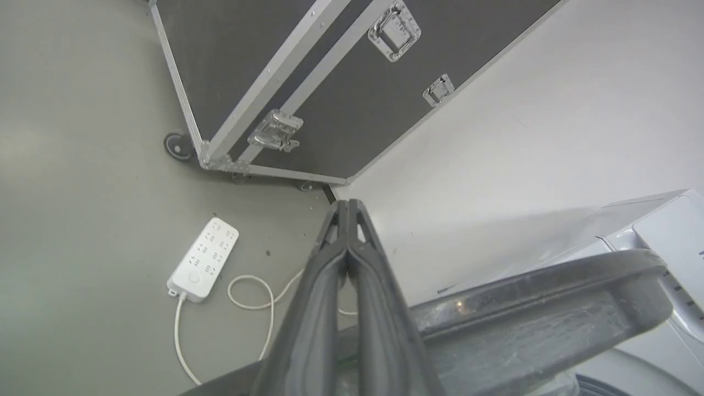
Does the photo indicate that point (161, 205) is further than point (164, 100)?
No

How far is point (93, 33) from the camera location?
876mm

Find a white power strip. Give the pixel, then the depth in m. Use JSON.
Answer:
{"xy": [203, 259], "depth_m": 0.707}

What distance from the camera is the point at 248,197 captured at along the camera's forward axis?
101.3cm

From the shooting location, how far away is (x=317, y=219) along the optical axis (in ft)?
4.036

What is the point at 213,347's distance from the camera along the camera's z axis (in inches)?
24.01

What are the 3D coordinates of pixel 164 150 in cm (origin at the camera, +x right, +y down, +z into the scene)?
(-62.2, -13.8, 87.7)

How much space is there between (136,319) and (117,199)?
0.315m

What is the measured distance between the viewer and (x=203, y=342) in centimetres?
60.5

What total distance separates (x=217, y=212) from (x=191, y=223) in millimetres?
99

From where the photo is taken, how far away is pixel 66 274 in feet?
1.655

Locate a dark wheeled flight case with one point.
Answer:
(329, 82)

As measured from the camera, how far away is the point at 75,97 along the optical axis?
2.495ft

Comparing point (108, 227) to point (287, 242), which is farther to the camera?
point (287, 242)

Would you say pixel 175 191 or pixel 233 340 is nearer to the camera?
pixel 233 340

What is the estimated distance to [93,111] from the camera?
2.541ft

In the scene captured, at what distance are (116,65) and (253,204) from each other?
71.4 cm

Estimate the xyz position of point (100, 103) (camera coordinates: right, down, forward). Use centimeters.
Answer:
(-79.4, -28.0, 81.2)

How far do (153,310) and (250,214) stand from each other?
431 millimetres
